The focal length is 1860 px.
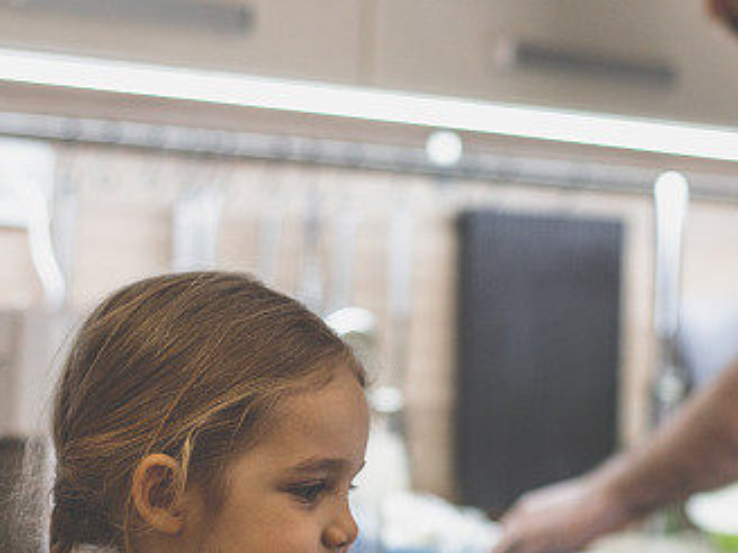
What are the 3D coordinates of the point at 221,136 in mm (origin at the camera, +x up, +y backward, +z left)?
(174, -2322, 182)

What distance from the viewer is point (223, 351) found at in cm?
108

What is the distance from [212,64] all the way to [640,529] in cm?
108

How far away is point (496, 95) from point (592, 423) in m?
0.67

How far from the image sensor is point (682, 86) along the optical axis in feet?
7.53

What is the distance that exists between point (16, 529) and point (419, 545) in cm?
66

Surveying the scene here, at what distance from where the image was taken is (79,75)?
6.26ft

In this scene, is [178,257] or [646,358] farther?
[646,358]

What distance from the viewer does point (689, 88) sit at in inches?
90.6

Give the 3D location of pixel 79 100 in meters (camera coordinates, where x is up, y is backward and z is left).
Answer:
(0.20, -2.13, 0.33)

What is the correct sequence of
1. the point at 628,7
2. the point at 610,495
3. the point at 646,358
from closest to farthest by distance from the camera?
the point at 610,495
the point at 628,7
the point at 646,358

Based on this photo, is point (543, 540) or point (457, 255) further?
point (457, 255)

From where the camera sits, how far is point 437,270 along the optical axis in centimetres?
253

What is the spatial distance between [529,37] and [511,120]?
0.12m

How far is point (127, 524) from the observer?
1083 millimetres

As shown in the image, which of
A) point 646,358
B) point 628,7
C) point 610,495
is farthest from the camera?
point 646,358

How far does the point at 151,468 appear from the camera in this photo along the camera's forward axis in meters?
1.07

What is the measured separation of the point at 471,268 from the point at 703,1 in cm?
47

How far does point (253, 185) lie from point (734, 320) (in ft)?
2.57

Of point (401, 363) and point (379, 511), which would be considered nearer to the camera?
point (379, 511)

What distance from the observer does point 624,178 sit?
2665mm

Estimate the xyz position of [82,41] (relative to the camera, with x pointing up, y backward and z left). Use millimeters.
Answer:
(224, -1806, 274)

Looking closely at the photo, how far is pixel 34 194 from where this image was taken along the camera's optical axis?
2.18m
